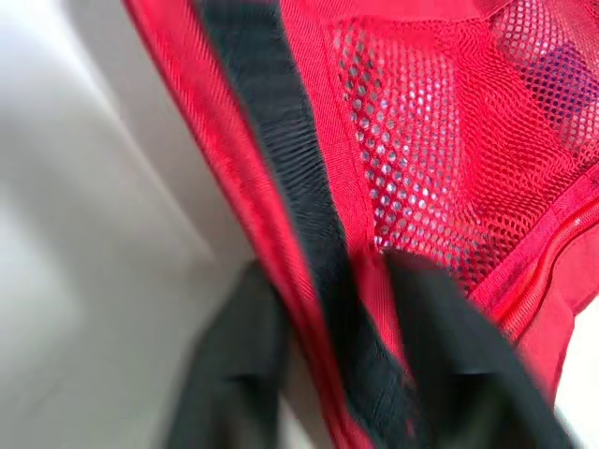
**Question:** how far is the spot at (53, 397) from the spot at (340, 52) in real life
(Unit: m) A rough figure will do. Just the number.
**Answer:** 0.11

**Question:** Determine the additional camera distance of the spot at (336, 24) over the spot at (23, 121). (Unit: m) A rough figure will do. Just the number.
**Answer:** 0.03

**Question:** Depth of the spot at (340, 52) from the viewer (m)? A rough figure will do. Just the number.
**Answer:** 0.10

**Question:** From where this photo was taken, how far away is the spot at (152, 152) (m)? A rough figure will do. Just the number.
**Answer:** 0.08

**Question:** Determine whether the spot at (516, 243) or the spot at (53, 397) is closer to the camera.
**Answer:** spot at (53, 397)

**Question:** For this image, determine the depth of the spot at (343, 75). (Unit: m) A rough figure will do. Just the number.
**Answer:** 0.10

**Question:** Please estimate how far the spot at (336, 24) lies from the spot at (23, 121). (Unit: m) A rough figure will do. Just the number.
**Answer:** 0.08

